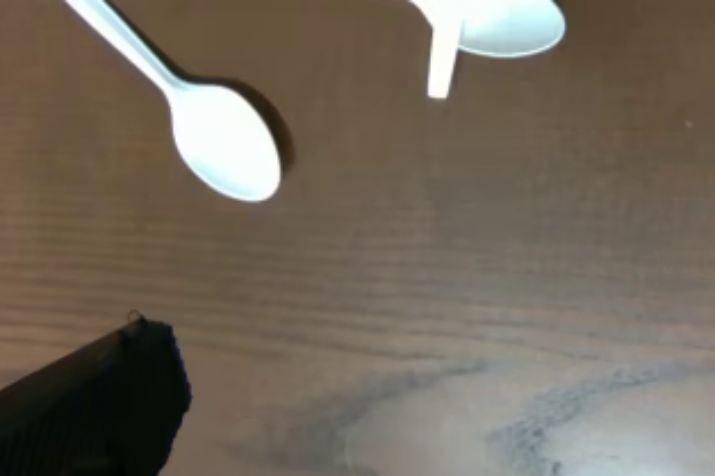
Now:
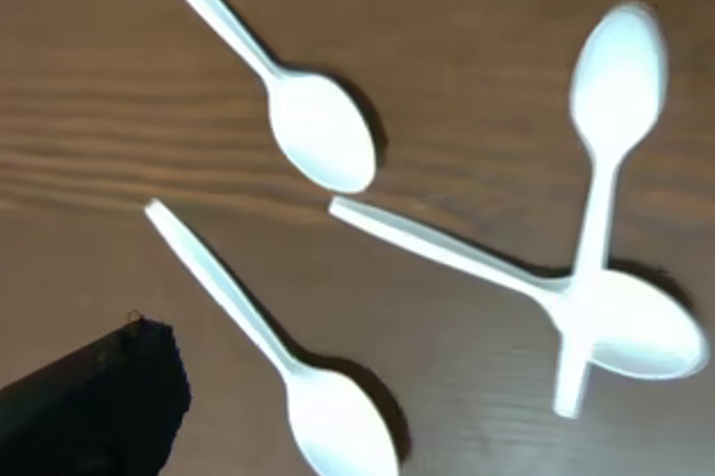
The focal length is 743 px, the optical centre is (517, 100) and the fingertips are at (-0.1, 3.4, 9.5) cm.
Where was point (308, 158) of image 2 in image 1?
out of view
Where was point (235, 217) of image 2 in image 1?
out of view
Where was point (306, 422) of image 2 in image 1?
[189, 136]
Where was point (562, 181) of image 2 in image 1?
out of view
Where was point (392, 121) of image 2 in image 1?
out of view
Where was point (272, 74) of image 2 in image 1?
out of view
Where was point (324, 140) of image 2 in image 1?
out of view
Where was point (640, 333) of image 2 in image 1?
[506, 19]
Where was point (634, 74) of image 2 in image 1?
out of view
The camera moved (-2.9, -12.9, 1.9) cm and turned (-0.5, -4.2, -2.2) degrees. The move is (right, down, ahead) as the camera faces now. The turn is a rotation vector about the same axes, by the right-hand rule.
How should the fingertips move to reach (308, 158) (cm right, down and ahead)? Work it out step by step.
Same point in image 1: out of view, so can't triangulate
Depth ≈ 32.2 cm
Right of the camera = (x - centre x) × depth / focal length = (308 - 517) × 32.2 / 743 = -9.1 cm
Down from the camera = (y - centre y) × depth / focal length = (158 - 100) × 32.2 / 743 = 2.5 cm
From the fingertips = (right, down, depth) - fingertips = (-9.1, 2.5, 32.2) - (-0.1, 3.4, 9.5) = (-9.0, -0.9, 22.7) cm
Between the fingers? no
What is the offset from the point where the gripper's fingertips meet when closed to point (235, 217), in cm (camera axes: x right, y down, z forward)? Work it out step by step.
Same point in image 1: out of view, so can't triangulate
Depth ≈ 33.2 cm
Right of the camera = (x - centre x) × depth / focal length = (235 - 517) × 33.2 / 743 = -12.6 cm
Down from the camera = (y - centre y) × depth / focal length = (217 - 100) × 33.2 / 743 = 5.2 cm
From the fingertips = (right, down, depth) - fingertips = (-12.6, 5.2, 33.2) - (-0.1, 3.4, 9.5) = (-12.5, 1.8, 23.7) cm
Between the fingers? no
